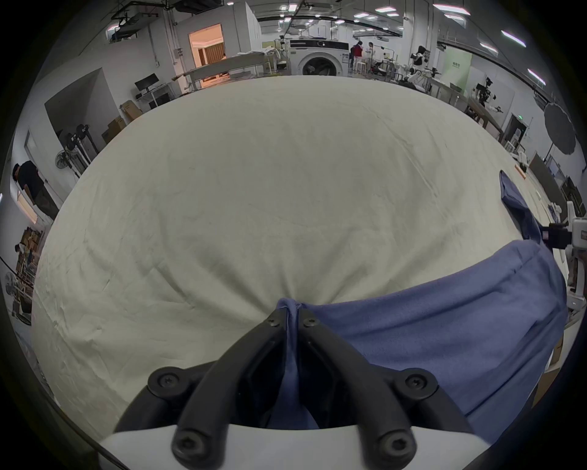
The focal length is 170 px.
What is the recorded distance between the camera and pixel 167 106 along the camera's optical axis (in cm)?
45.5

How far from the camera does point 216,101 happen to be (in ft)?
1.142

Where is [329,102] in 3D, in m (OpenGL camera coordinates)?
(0.074, 0.277, -0.287)

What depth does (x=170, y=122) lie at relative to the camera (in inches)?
12.74

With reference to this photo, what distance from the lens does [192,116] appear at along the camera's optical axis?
0.311 metres

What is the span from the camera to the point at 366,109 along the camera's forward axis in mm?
275

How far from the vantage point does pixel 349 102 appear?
0.290 meters

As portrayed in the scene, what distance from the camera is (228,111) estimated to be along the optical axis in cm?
28.8

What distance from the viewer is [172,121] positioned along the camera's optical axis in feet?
1.046

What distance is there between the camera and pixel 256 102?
0.299 m
